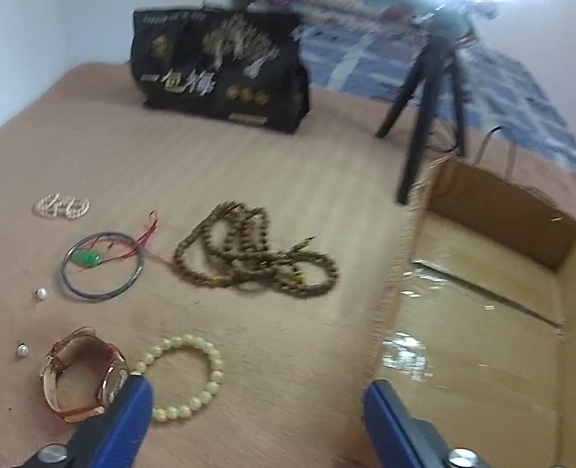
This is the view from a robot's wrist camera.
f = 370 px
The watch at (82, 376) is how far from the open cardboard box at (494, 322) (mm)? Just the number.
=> 304
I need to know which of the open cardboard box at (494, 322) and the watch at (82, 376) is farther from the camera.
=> open cardboard box
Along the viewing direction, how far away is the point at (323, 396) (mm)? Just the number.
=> 212
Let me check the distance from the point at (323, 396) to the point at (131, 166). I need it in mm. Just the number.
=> 308
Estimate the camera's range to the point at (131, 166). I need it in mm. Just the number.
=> 377
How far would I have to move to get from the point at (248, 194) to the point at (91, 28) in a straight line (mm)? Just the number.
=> 566
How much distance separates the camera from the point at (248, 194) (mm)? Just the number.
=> 350
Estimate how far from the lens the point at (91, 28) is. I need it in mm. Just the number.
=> 586
